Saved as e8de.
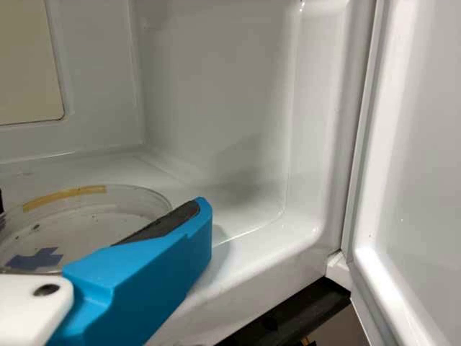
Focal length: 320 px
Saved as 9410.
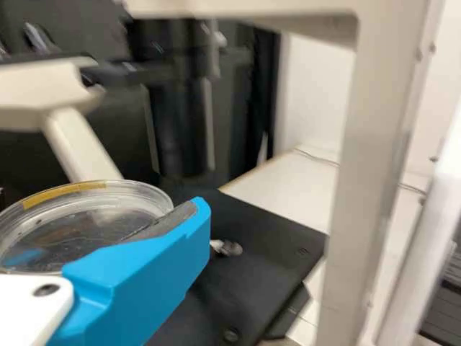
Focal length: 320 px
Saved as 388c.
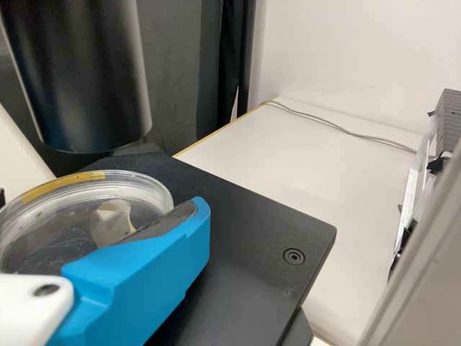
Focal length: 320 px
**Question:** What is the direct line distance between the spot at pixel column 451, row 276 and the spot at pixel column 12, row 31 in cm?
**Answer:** 13.2 cm.

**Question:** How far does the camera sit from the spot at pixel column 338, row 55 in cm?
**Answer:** 72.8 cm.

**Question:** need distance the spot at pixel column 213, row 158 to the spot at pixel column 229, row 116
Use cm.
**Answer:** 35.6 cm.

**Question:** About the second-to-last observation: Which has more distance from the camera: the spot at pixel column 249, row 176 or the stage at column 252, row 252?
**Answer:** The spot at pixel column 249, row 176.

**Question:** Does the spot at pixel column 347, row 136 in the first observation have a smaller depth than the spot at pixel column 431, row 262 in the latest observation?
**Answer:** No.

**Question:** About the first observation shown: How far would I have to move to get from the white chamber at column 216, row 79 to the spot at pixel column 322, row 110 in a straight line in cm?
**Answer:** 10.5 cm.

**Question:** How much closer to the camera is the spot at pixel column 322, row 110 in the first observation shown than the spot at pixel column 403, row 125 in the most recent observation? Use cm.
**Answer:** 55.0 cm.

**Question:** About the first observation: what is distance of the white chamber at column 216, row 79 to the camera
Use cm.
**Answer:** 24.6 cm.

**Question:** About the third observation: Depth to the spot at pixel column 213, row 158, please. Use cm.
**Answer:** 62.9 cm.

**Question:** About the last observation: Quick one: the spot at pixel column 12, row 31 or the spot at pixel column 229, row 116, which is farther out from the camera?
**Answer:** The spot at pixel column 229, row 116.

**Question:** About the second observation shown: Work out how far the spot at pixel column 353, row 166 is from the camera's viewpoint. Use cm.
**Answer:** 15.0 cm.

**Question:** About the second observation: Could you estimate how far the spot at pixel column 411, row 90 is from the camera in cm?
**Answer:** 13.0 cm.

